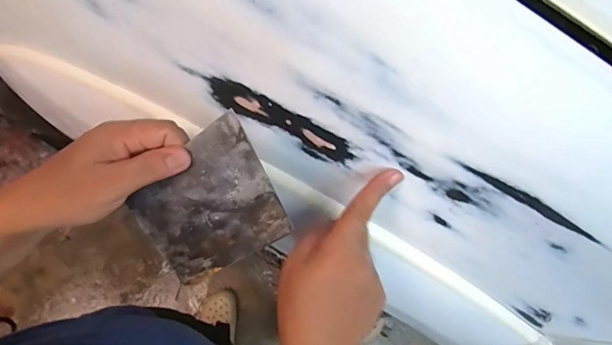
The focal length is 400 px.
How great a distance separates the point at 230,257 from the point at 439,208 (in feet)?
0.602

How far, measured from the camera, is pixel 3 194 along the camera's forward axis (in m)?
0.291

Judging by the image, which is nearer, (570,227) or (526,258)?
(570,227)

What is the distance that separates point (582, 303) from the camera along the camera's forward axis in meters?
0.389

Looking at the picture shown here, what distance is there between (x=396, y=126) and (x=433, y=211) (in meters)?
0.101

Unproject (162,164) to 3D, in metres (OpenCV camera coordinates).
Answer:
(-0.106, -0.006, 0.295)

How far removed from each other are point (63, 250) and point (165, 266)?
14.75 inches

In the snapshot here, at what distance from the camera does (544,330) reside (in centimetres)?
46.6

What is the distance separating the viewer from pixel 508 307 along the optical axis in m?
0.435

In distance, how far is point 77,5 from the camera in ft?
1.114

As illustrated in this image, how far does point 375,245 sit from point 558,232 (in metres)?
0.162

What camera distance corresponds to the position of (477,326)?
481 mm

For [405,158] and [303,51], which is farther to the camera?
[405,158]

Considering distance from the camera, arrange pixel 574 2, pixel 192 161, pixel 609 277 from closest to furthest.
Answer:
pixel 574 2
pixel 192 161
pixel 609 277

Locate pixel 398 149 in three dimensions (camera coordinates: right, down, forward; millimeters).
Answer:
(72, -18, 313)

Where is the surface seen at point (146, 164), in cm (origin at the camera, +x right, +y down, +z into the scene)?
(-11.6, -0.6, 29.1)

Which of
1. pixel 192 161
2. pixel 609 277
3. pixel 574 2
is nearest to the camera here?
pixel 574 2

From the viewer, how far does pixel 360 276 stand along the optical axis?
1.048ft

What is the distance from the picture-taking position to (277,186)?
15.59 inches

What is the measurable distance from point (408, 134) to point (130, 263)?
136.1cm

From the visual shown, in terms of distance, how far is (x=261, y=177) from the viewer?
0.938ft

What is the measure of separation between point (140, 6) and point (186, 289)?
1.241m
